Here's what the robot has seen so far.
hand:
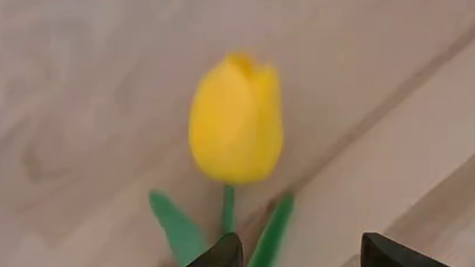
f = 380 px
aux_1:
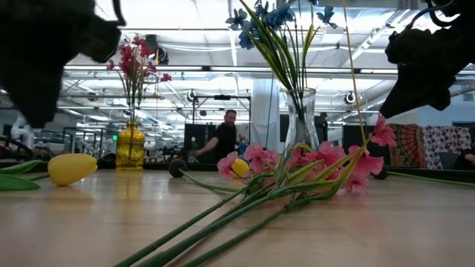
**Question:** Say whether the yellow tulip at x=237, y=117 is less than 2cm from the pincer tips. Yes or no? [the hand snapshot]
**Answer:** No.

